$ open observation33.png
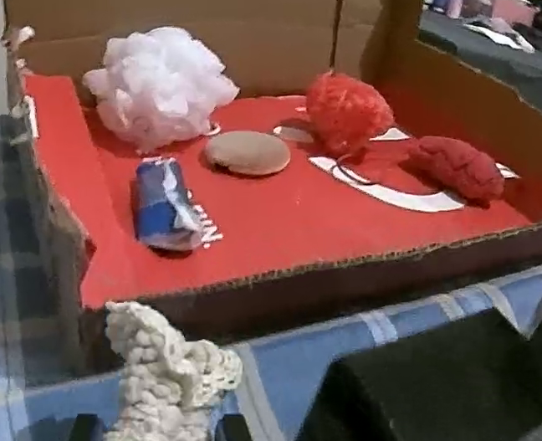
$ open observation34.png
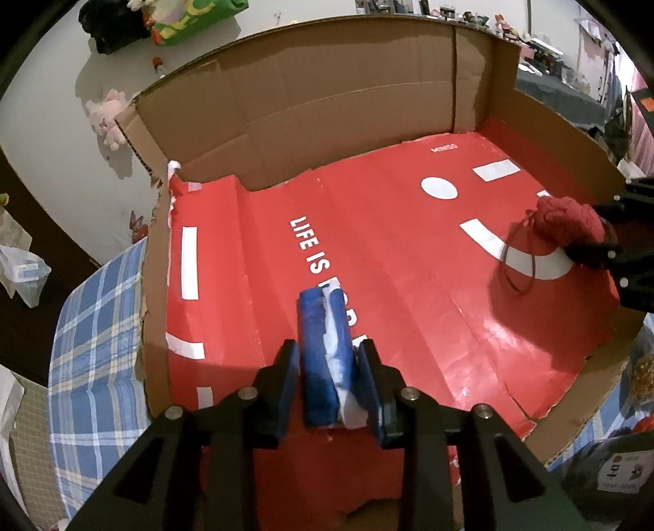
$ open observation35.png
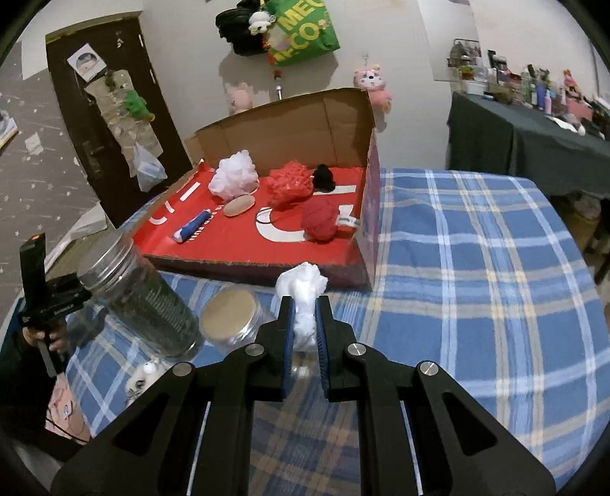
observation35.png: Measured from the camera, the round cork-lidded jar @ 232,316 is 12 centimeters away.
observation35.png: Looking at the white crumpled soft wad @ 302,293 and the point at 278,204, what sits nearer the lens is the white crumpled soft wad @ 302,293.
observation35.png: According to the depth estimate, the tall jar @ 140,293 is 14 centimeters from the camera.
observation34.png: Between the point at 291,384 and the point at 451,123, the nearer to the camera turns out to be the point at 291,384.
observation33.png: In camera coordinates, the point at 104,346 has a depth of 16 centimeters.
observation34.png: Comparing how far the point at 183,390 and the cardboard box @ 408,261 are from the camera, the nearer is the point at 183,390.
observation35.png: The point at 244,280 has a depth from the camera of 24 centimeters.
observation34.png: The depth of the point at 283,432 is 7 centimeters.
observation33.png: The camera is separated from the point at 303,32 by 44 centimeters.
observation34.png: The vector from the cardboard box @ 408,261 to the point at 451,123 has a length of 20 centimeters.
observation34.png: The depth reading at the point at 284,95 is 15 centimeters.
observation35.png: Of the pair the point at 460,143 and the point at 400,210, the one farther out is the point at 460,143.
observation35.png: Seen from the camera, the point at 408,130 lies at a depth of 106 centimeters.
